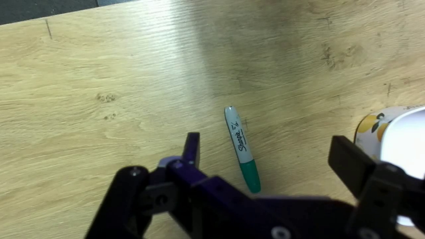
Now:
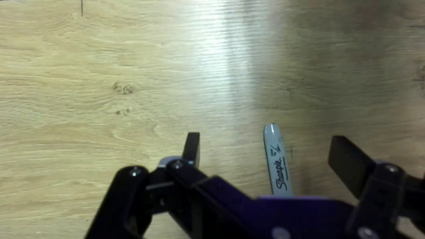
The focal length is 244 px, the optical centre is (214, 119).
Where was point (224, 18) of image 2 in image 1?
[179, 27]
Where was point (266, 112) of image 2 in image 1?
[224, 97]
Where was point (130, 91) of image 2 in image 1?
[112, 99]
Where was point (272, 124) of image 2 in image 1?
[230, 107]
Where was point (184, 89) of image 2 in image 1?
[157, 90]
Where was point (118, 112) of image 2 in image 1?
[106, 117]
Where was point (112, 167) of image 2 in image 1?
[111, 161]
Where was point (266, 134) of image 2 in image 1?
[226, 114]
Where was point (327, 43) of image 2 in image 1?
[261, 39]
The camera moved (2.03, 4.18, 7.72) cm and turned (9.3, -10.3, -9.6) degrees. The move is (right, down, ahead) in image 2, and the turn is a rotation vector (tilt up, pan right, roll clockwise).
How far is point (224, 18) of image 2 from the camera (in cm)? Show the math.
Match in image 1: (179, 27)
Lens distortion: small
Without the rotation = (179, 27) rotated by (-9.3, 10.3, 9.6) degrees = (235, 70)
Parallax in y = 70 - 18 = 52 px
Pixels from centre = 70 - 119 = -49 px
Depth = (focal length · move down - pixels from centre · move ahead) / parallax = (244 · 4.18 - (-49) · 7.72) / 52 = (1019.92 - (-378.28)) / 52 = 1398.2 / 52 = 26.9 cm
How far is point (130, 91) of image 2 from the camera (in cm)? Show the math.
Match in image 1: (112, 99)
Lens distortion: small
Without the rotation = (112, 99) rotated by (-9.3, 10.3, 9.6) degrees = (162, 126)
Parallax in y = 126 - 91 = 35 px
Pixels from centre = 126 - 119 = 7 px
Depth = (focal length · move down - pixels from centre · move ahead) / parallax = (244 · 4.18 - 7 · 7.72) / 35 = (1019.92 - 54.04) / 35 = 965.88 / 35 = 27.6 cm
